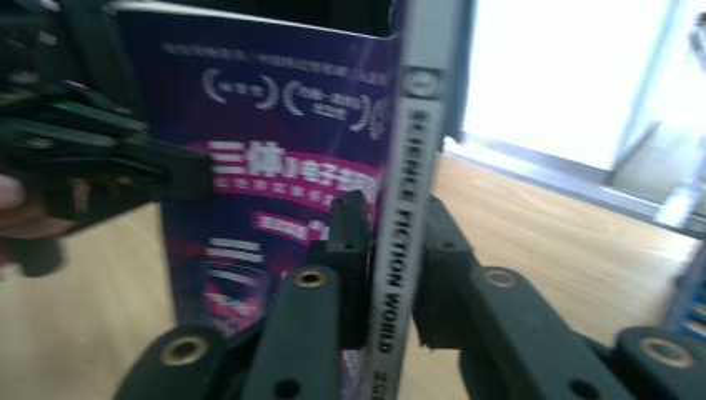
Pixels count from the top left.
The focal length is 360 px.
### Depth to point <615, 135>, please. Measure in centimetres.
150.2 cm.

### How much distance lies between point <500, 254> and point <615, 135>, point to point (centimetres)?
150.6 cm.

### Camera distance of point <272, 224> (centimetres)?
17.9 cm.

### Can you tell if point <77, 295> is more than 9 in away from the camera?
Yes.

